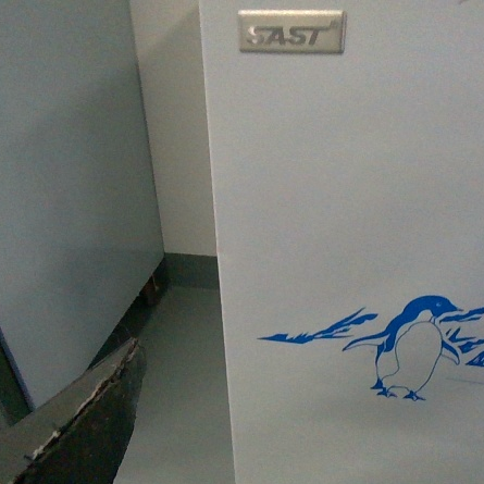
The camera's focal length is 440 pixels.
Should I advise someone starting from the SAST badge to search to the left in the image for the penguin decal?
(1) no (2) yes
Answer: 1
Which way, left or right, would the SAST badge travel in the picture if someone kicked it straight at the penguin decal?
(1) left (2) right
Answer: 2
